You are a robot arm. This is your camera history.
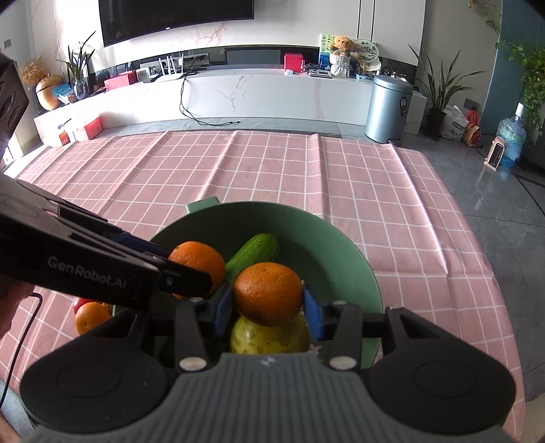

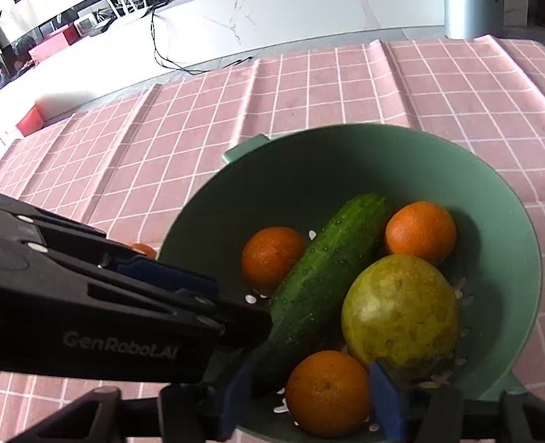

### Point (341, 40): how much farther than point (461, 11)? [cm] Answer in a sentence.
My estimate is 29.0 cm.

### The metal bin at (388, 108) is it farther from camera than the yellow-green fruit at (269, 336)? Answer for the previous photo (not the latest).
Yes

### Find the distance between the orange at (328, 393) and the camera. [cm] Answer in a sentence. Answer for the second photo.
I'd estimate 17.3 cm.

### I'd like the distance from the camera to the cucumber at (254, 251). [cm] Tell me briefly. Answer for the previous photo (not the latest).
Looks like 22.1 cm.

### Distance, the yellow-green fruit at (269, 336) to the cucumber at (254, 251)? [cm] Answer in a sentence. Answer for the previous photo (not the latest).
It comes to 7.9 cm.

